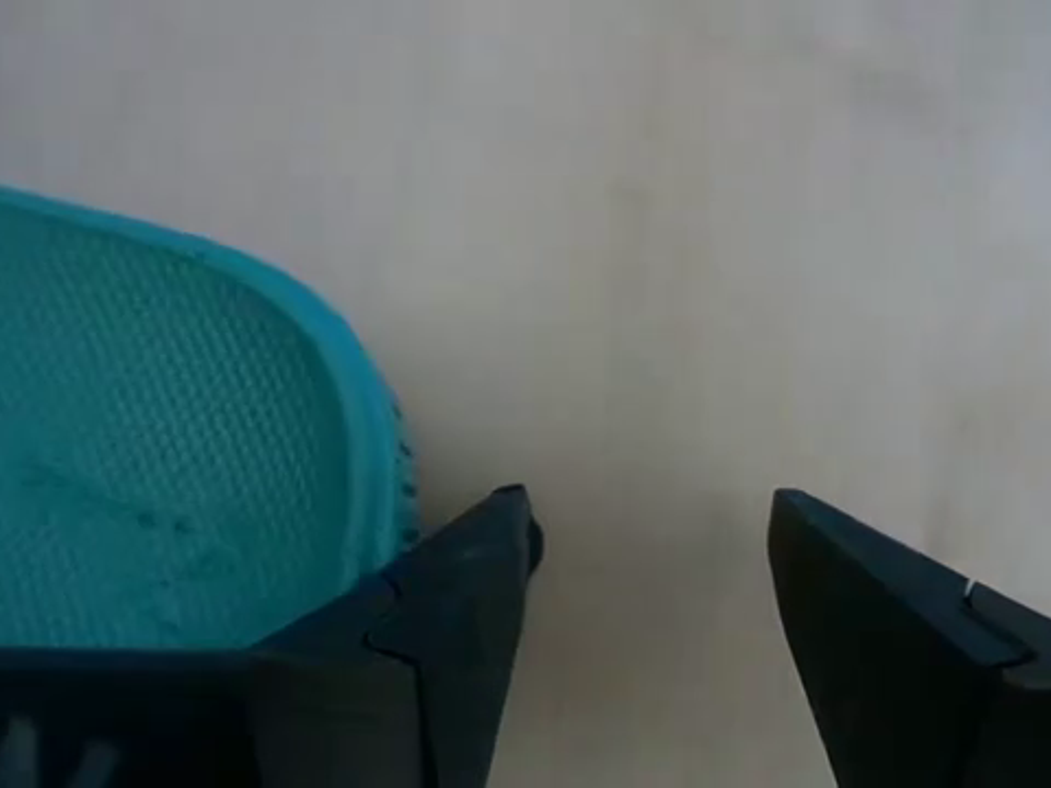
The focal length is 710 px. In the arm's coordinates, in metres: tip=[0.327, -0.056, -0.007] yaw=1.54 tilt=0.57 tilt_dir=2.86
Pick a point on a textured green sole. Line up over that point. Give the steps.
Textured green sole: pixel (86, 458)
Spot straight below the gripper: (634, 525)
Offset right in the picture ≈ -0.081 m
Offset up in the picture ≈ 0.010 m
Picture right, in the arm's axes = (cos(yaw), sin(yaw)) = (cos(1.54), sin(1.54)) = (0.031, 1.000)
Picture up, in the arm's axes = (-sin(yaw), cos(yaw)) = (-1.000, 0.031)
Move = offset right * picture right + offset up * picture up = -0.081 * (0.031, 1.000) + 0.010 * (-1.000, 0.031) = (-0.013, -0.081) m
New position = tip + move = (0.327, -0.056) + (-0.013, -0.081) = (0.314, -0.137) m
Distance to move = sqrt((-0.013)^2 + (-0.081)^2) = 0.082 m
Lined up to begin with (within 0.02 m)? 0.082 >= 0.02, so no
